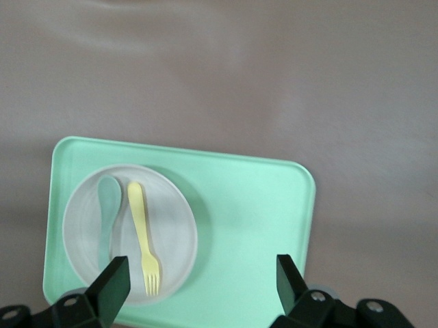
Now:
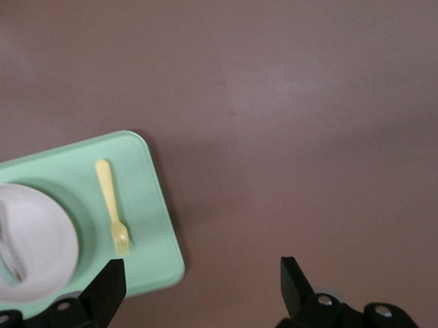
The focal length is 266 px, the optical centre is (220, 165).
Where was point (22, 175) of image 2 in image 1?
[164, 163]
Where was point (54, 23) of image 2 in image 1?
[269, 26]
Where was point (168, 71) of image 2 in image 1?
[369, 116]
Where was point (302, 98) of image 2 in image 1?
out of view
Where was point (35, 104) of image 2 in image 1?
[211, 98]
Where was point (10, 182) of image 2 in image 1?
[150, 165]
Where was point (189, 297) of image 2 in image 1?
out of view
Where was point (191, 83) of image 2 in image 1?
[391, 138]
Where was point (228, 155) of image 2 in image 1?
[398, 234]
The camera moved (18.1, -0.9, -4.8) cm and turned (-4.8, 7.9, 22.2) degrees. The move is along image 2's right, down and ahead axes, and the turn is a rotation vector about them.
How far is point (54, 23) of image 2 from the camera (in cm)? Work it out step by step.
In image 1: (269, 26)
Lens distortion: small
With the camera's turn undone = (269, 26) rotated by (4.8, -7.9, -22.2) degrees = (171, -5)
Parallax in x = 171 - 54 = 117 px
Pixels from centre = 171 - 220 = -49 px
Depth = (focal length * move right - pixels from centre * move ahead) / parallax = (266 * 18.1 - (-49) * (-4.8)) / 117 = (4814.6 - 235.2) / 117 = 4579.4 / 117 = 39.1 cm
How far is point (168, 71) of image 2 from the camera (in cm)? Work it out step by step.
In image 1: (369, 116)
Lens distortion: small
With the camera's turn undone = (369, 116) rotated by (4.8, -7.9, -22.2) degrees = (296, 52)
Parallax in x = 296 - 168 = 128 px
Pixels from centre = 296 - 220 = 76 px
Depth = (focal length * move right - pixels from centre * move ahead) / parallax = (266 * 18.1 - 76 * (-4.8)) / 128 = (4814.6 - (-364.8)) / 128 = 5179.4 / 128 = 40.5 cm
